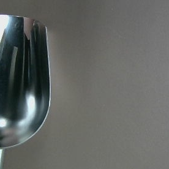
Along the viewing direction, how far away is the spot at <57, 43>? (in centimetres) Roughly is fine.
The spot at <57, 43> sits about 33 cm away.
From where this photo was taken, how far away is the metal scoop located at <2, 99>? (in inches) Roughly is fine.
It's roughly 12 in from the lens.
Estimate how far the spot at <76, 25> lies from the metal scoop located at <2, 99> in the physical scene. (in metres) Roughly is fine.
Just about 0.12 m.
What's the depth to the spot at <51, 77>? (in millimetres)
Approximately 334 mm.
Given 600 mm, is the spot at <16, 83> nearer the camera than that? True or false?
True
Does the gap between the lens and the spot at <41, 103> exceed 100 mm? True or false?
True
